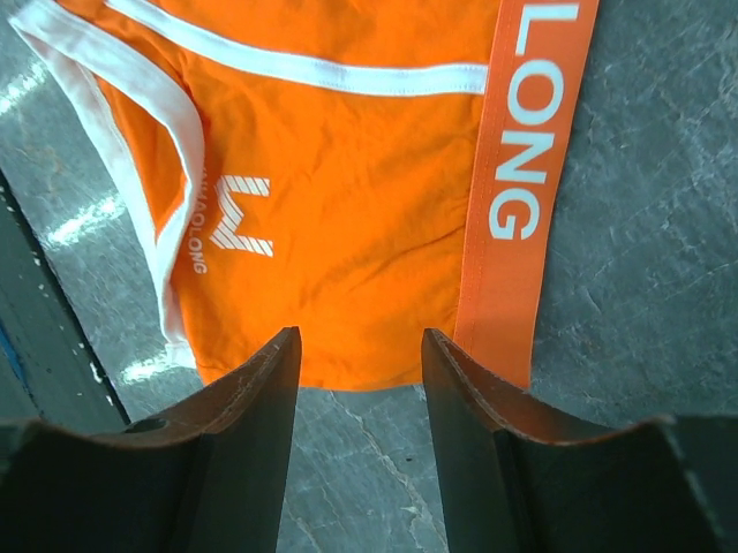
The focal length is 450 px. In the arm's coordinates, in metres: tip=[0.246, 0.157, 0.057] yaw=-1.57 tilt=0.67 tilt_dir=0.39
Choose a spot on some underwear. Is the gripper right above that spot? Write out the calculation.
Underwear: pixel (298, 152)
Spot straight below the gripper: (391, 302)
Offset right in the image ≈ -0.040 m
Offset up in the image ≈ 0.061 m
Image right, in the arm's axes = (cos(yaw), sin(yaw)) = (cos(-1.57), sin(-1.57)) = (0.001, -1.000)
Image up, in the arm's axes = (-sin(yaw), cos(yaw)) = (1.000, 0.001)
Move = offset right × image right + offset up × image up = -0.040 × (0.001, -1.000) + 0.061 × (1.000, 0.001) = (0.061, 0.040) m
Target = tip + move = (0.246, 0.157) + (0.061, 0.040) = (0.307, 0.197) m
Length of the move = √(0.061² + 0.040²) = 0.073 m
Lined up (within 0.02 m)? 0.073 ≥ 0.02, so no
